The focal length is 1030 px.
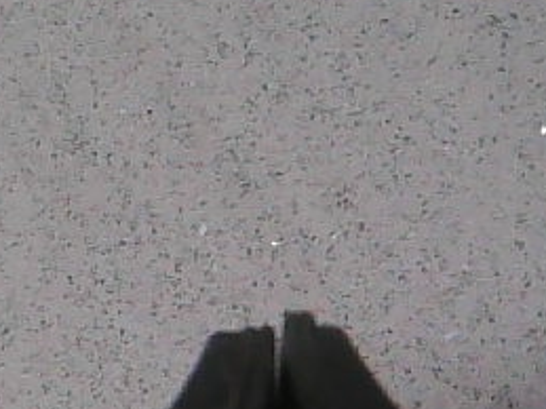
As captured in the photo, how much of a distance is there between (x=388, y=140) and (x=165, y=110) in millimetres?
108

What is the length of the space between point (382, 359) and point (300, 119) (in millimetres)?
112

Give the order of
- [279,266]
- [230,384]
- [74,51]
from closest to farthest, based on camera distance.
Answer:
[230,384], [279,266], [74,51]

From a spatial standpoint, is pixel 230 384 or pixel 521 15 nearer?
pixel 230 384

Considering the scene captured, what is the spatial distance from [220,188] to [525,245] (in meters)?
0.131

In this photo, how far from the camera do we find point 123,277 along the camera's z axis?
438 mm

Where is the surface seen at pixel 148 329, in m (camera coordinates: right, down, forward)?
(-0.051, 0.051, 0.423)

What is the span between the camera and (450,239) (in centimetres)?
39.3

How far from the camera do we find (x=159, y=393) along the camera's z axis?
1.345ft

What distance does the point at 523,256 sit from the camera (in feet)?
1.244

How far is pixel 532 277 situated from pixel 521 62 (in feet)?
0.299

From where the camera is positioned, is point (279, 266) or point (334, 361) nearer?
point (334, 361)

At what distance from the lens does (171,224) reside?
441 millimetres

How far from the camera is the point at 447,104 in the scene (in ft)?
1.365

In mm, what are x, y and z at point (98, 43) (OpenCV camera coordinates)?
(-85, -78, 498)

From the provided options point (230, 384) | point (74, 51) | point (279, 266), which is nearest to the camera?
point (230, 384)

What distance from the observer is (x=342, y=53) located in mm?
445

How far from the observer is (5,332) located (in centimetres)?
44.9

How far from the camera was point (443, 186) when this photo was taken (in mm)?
402

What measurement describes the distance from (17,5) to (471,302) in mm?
288

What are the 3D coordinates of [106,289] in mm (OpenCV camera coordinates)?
(-70, 36, 439)

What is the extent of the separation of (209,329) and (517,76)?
159 mm
